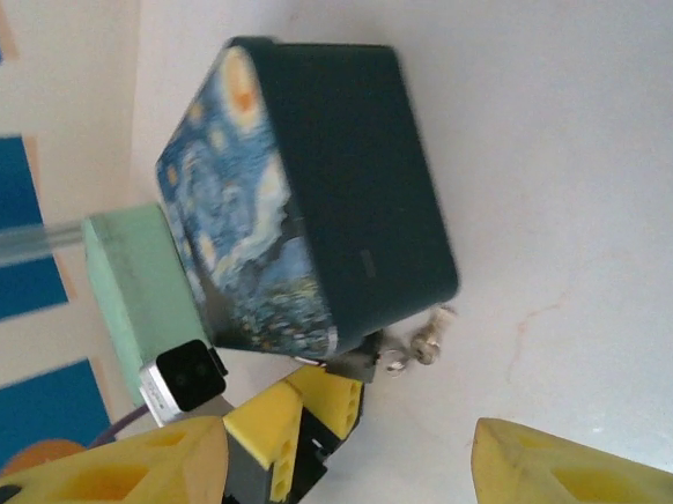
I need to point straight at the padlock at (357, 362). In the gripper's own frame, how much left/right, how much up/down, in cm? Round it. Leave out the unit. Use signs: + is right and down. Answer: 1, 9
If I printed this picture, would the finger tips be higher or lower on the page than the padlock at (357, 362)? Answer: Lower.
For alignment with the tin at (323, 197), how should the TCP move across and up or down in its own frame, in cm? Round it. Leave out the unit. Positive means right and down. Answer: -1, -2
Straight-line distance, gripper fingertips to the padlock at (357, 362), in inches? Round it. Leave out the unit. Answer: 7
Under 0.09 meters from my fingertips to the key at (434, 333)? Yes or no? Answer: No.
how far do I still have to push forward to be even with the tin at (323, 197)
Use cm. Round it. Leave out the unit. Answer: 10
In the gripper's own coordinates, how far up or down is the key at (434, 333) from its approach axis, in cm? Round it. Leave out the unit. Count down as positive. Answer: 6
